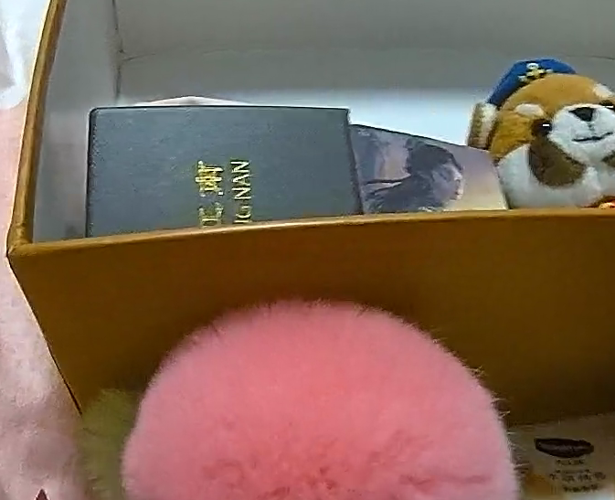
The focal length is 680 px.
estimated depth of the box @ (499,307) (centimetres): 15.7
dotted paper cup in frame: NO
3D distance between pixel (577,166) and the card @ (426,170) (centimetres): 5.4
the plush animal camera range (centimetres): 22.7
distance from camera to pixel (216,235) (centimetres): 12.3
